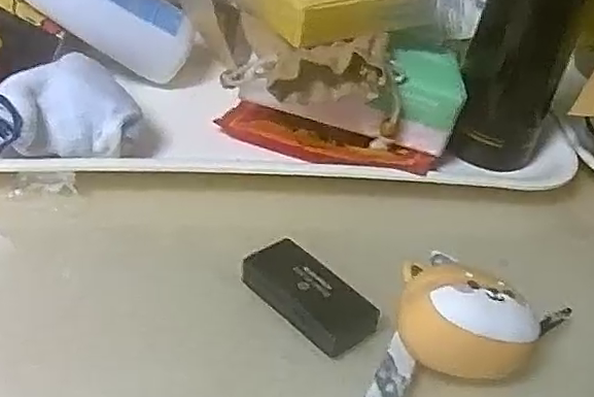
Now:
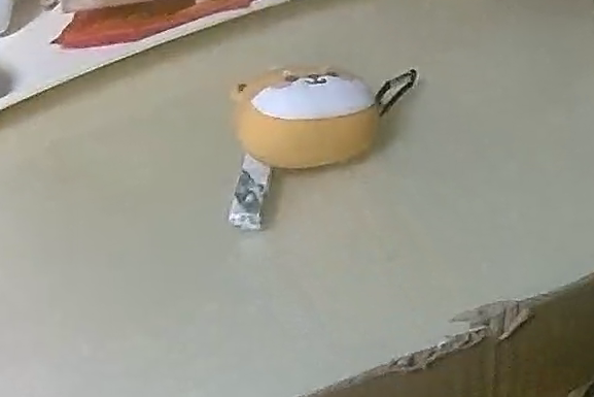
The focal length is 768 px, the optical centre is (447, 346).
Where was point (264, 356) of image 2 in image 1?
out of view
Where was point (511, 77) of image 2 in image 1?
out of view
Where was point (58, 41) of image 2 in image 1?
[219, 122]
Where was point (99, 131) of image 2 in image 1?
[239, 240]
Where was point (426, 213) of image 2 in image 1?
out of view
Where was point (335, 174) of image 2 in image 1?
[471, 389]
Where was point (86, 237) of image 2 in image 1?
[203, 352]
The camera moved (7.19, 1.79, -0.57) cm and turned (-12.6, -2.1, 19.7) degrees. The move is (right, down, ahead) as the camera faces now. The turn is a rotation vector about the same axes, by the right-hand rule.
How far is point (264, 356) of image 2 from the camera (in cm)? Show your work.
Match in image 1: out of view, so can't triangulate
Depth: about 30.5 cm
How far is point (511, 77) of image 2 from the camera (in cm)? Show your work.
Match in image 1: out of view, so can't triangulate
Depth: about 41.0 cm
